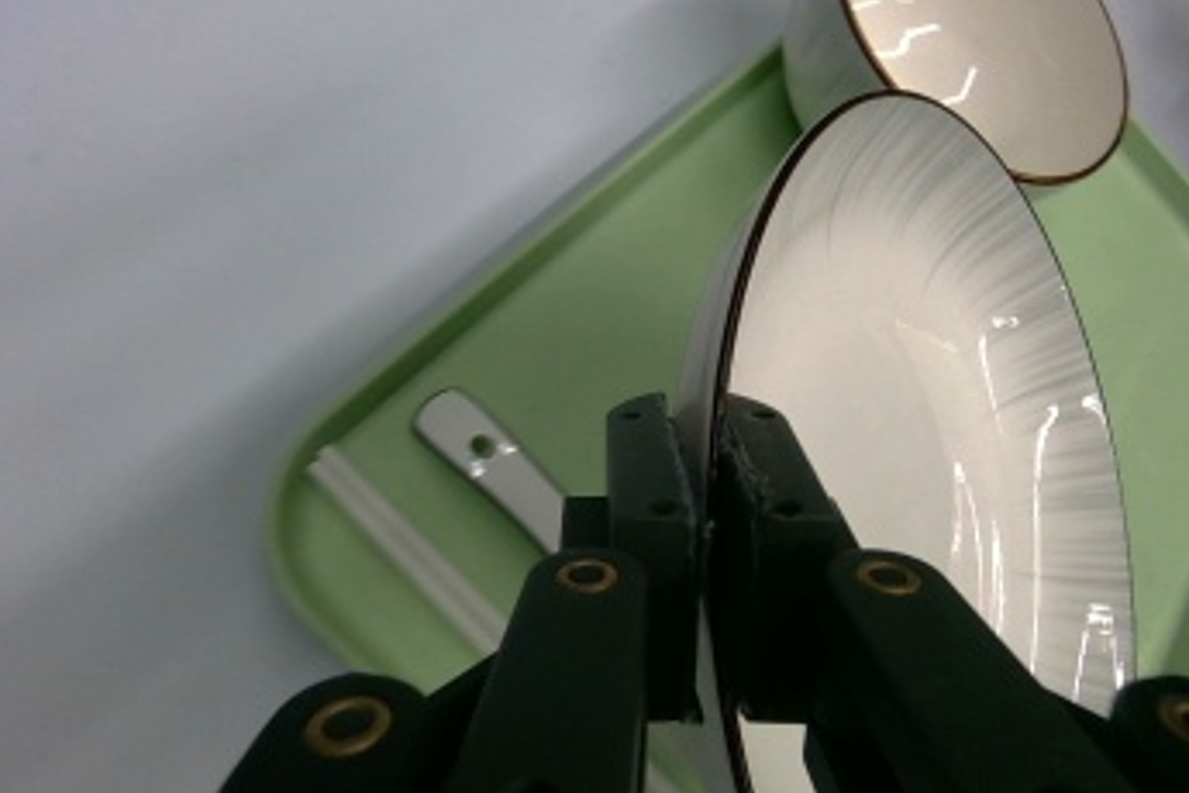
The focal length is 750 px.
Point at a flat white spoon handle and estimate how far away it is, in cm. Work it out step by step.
Pixel: (487, 463)
Endpoints: (480, 487), (517, 446)
Span in the image = sqrt((517 - 480)^2 + (487 - 446)^2) = 55 px
True span ≈ 1.5 cm
Distance = focal length * true span / span in the image = 750 * 1.5 / 55 = 20.5 cm
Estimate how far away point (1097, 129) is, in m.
0.24
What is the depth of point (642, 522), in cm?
7.7
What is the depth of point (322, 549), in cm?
18.5
